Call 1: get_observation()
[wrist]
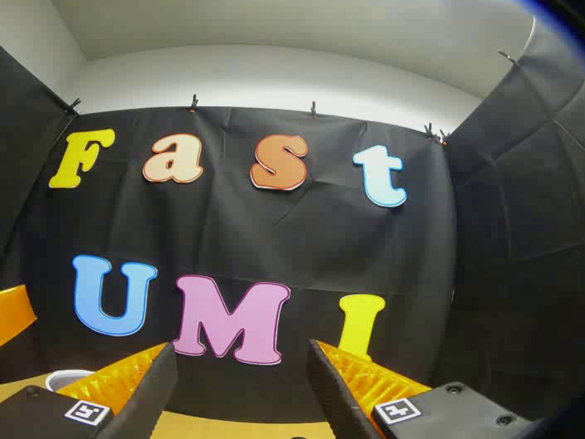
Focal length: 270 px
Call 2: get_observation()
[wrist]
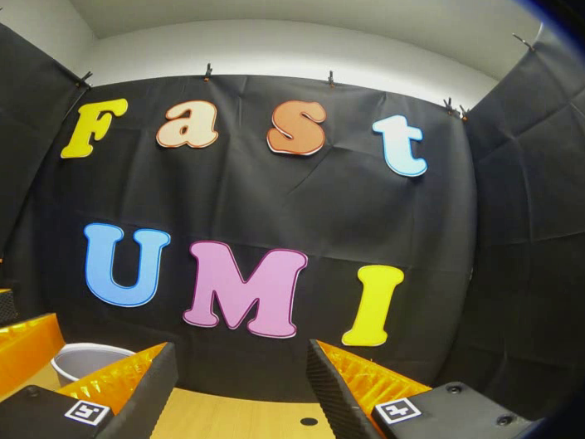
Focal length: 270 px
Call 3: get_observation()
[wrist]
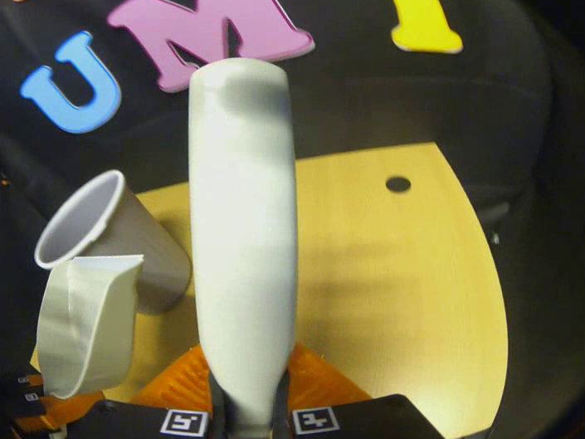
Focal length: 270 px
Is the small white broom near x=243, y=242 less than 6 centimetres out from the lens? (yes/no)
No.
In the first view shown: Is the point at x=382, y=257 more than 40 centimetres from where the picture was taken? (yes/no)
Yes.
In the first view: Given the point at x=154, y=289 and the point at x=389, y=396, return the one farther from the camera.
The point at x=154, y=289.
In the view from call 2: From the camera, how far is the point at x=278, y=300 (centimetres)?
60.2 centimetres.
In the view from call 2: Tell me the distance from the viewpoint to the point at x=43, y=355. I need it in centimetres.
8.0 centimetres.
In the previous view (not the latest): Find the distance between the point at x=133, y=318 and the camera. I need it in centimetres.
58.8 centimetres.
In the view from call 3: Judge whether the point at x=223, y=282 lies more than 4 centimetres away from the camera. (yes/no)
Yes.
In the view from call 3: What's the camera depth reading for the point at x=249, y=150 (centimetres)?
8.2 centimetres.
